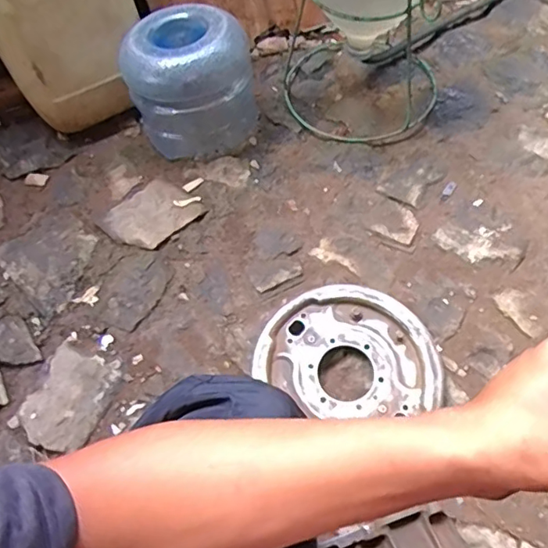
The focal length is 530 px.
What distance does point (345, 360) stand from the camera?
35.85 inches

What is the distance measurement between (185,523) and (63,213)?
869mm

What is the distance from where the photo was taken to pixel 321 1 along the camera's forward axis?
101.8 centimetres

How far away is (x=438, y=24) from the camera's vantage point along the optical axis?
1.30 metres

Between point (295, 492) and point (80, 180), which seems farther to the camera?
point (80, 180)

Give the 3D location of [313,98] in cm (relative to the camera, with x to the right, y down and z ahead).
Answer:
(9.1, -40.9, 122.6)

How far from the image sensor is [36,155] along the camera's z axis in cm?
112.6

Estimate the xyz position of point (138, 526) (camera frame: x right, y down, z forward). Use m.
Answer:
(-0.080, 0.148, 0.323)

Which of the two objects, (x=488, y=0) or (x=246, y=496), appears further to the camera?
(x=488, y=0)

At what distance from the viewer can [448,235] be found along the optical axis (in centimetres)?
102.2

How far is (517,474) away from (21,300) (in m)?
0.89

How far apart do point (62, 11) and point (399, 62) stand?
2.467ft

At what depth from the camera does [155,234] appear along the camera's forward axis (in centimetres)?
103.8

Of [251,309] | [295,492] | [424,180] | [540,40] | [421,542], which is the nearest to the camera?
[295,492]

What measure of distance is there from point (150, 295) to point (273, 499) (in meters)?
0.70

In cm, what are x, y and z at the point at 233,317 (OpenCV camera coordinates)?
(-7.3, 7.7, 96.4)

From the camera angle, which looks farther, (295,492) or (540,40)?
(540,40)

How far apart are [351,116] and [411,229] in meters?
0.32

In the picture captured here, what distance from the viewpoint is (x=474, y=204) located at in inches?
41.55

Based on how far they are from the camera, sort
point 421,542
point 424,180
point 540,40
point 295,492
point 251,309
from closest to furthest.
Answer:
point 295,492 < point 421,542 < point 251,309 < point 424,180 < point 540,40

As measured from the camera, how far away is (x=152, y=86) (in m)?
0.98

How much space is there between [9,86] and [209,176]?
0.51m

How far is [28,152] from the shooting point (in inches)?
44.37
